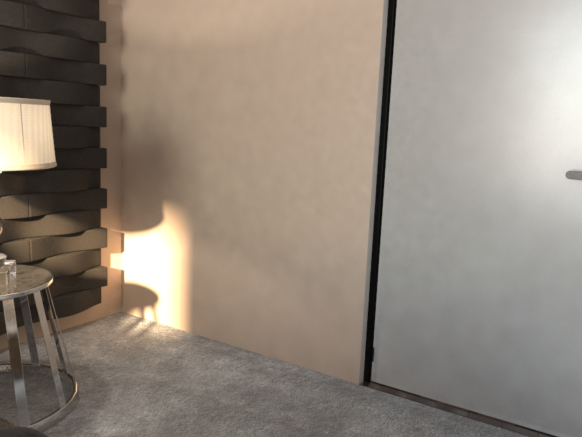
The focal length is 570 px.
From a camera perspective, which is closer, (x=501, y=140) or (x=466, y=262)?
(x=501, y=140)

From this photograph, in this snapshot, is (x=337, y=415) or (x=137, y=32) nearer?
(x=337, y=415)

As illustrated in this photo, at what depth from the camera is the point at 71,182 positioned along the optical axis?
2.77 meters

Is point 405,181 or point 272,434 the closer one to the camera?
point 272,434

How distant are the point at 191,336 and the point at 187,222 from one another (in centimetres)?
57

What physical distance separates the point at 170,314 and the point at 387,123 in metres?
1.53

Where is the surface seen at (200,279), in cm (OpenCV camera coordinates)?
(-44, 30, 288)

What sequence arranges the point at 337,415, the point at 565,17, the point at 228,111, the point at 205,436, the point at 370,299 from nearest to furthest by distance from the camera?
the point at 565,17, the point at 205,436, the point at 337,415, the point at 370,299, the point at 228,111

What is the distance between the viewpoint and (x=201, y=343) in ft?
9.25

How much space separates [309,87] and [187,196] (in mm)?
865

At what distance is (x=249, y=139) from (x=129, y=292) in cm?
117

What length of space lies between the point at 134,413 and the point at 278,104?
1347 mm

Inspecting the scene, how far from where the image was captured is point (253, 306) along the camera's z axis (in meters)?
2.70

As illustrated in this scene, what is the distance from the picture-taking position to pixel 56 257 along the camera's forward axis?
2.78 m

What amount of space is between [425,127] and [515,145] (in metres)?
0.35

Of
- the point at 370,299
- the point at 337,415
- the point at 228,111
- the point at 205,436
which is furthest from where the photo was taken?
the point at 228,111

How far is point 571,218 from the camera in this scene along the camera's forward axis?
6.21ft

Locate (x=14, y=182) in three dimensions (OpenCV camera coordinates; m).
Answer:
(-1.18, -0.16, 2.60)

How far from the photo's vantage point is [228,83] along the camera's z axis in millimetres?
2634

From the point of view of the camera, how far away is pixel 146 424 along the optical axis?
6.84ft

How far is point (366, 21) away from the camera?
2.20m

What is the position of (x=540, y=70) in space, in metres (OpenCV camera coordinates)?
(0.87, -0.51, 1.90)

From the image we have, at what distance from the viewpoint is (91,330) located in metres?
2.97
